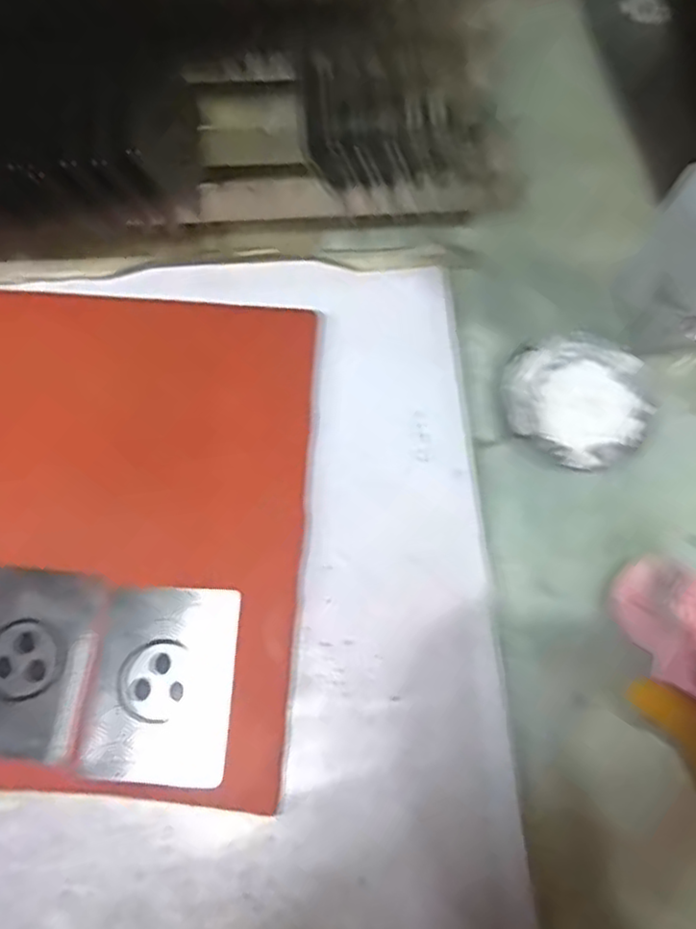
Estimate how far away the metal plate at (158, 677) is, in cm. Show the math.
Edge pixels: (158, 588), (158, 786)
Actual size ~ 9.4 cm
Size in the image = 786 - 588 = 198 px
Focal length ~ 700 px
Distance from the camera = focal length * actual size / size in the image = 700 * 9.4 / 198 = 33.2 cm
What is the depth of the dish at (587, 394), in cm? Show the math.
Edge pixels: (501, 402), (653, 402)
Actual size ~ 8.6 cm
Size in the image = 653 - 501 = 152 px
Distance from the camera = focal length * actual size / size in the image = 700 * 8.6 / 152 = 39.6 cm
